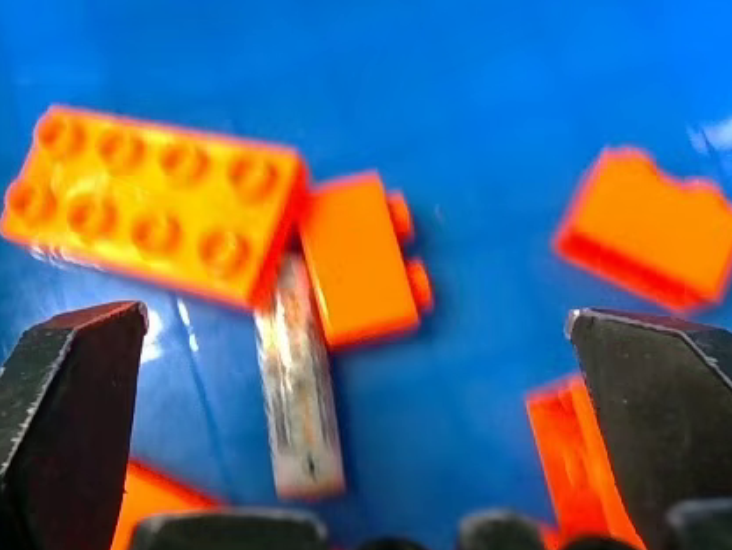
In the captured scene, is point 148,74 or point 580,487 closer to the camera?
point 580,487

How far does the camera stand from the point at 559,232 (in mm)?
148

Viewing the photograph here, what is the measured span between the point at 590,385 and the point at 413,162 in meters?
0.068

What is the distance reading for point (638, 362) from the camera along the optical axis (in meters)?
0.090

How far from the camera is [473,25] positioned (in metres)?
0.164

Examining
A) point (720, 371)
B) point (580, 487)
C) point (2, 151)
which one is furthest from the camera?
point (2, 151)

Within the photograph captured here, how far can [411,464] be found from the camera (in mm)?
133

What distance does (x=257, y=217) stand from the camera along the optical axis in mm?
124

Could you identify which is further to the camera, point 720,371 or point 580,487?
point 580,487

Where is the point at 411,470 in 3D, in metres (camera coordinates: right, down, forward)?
(0.009, 0.038, 0.133)

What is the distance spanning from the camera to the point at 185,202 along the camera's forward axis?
0.414 ft

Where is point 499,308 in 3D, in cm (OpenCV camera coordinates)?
(2.7, 0.7, 14.3)

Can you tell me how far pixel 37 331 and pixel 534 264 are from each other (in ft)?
0.331

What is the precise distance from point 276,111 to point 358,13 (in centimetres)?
3.1

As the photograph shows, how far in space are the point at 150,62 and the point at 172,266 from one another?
0.203ft

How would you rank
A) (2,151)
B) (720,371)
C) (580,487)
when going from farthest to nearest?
(2,151) > (580,487) > (720,371)

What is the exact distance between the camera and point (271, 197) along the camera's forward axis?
12.5 centimetres

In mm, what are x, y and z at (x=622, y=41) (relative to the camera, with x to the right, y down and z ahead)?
(58, -53, 164)

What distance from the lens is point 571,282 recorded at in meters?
0.144

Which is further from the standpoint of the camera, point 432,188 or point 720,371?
point 432,188

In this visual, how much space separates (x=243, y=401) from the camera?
13.6 cm

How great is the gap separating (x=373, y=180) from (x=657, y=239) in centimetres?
5.3

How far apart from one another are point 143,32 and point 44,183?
5.1cm
